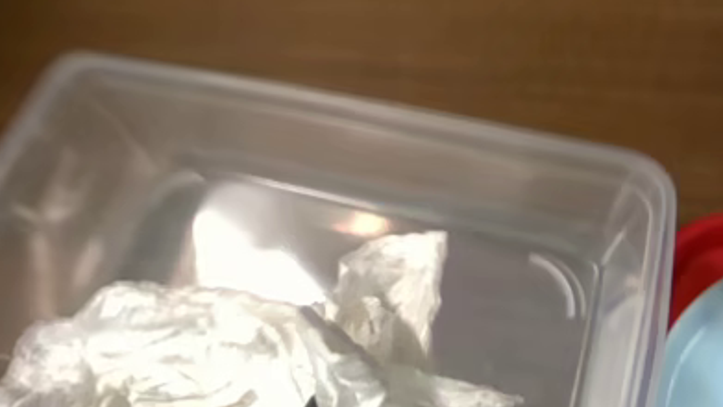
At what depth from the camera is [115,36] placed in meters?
0.48

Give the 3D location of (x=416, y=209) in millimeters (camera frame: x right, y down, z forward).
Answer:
(33, 4, 356)

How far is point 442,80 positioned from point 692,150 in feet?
0.51

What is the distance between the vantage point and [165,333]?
122 mm

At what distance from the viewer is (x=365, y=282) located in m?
0.12

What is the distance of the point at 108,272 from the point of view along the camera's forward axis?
1.255ft

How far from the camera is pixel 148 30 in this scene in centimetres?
47.1

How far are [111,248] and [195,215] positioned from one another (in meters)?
0.06

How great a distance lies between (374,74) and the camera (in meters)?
0.41

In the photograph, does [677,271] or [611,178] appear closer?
[611,178]

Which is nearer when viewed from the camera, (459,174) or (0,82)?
(459,174)

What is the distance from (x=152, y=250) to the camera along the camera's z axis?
384mm

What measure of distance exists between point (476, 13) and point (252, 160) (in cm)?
18.4

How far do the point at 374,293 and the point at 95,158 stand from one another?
0.955 ft

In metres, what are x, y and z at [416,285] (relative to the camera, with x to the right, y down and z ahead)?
(0.011, 0.016, 0.119)

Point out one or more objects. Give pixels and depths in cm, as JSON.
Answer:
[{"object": "crumpled napkin", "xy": [198, 385], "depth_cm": 11.5}]

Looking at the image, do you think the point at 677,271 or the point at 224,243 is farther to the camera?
the point at 224,243

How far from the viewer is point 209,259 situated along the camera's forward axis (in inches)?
14.67
